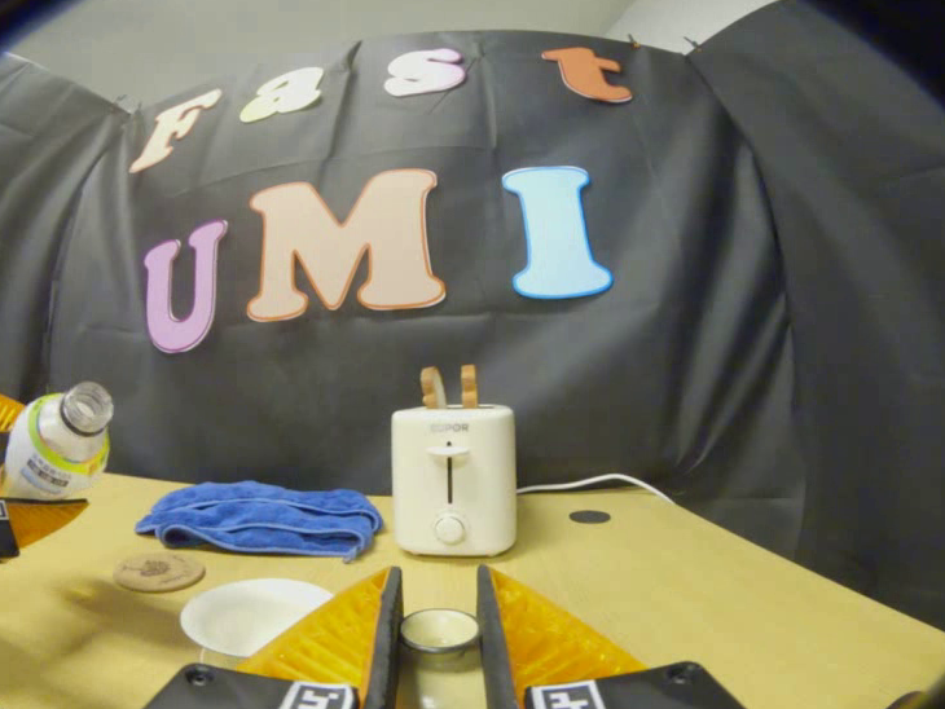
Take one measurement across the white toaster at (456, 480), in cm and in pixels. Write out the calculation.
Real span ≈ 13.6 cm
Opposite edges: (392, 480), (515, 480)
Span in the image = 515 - 392 = 123 px
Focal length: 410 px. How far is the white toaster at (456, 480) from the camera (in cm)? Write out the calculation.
Depth = focal length * real span / span in the image = 410 * 13.6 / 123 = 45.3 cm
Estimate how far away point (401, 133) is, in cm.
80.8
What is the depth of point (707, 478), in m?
0.718
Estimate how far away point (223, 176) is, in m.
0.845
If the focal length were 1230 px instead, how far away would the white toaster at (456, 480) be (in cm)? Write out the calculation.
Depth = focal length * real span / span in the image = 1230 * 13.6 / 123 = 136.0 cm
